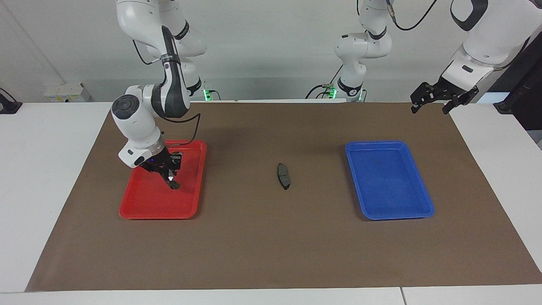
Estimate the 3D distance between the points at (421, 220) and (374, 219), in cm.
17.0
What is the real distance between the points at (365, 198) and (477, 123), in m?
0.72
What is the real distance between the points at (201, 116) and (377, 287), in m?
0.94
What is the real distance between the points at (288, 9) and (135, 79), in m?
1.17
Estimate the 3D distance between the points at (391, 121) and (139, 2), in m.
1.06
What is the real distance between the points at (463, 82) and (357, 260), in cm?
58.8
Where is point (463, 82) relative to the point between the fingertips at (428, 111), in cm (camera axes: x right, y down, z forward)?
-4.8, -2.9, -19.9
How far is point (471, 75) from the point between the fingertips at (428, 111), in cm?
20.9
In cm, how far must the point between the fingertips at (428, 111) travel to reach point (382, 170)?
34.2
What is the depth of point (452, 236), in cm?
88.5
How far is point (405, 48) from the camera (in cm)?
175.9
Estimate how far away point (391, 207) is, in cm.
94.0
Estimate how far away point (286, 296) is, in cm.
77.1
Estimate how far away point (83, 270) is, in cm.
80.2
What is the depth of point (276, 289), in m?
0.78
